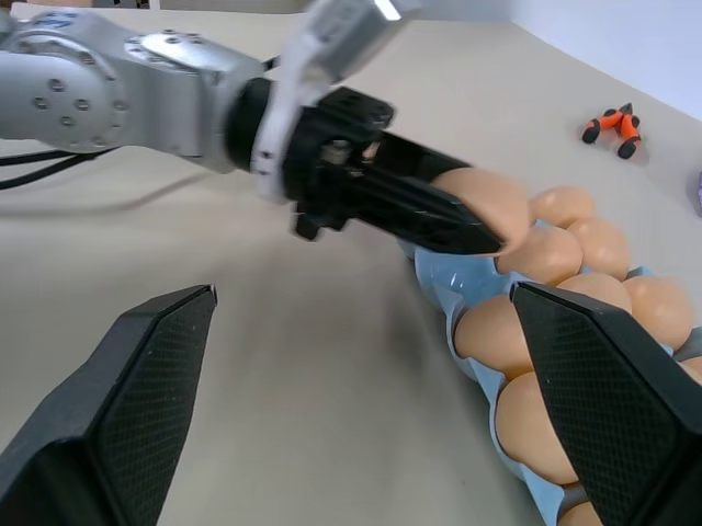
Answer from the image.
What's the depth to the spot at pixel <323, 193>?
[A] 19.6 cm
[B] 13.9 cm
A
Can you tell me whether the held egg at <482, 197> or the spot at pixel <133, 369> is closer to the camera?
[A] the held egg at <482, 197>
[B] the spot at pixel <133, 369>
B
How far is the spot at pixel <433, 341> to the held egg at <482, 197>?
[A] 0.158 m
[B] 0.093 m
B
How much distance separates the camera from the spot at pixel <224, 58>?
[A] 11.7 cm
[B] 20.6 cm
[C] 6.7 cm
B
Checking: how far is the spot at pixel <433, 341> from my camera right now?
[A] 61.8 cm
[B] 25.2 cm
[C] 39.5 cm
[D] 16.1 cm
B
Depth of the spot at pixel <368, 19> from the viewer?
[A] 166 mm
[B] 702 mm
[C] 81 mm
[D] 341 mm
A
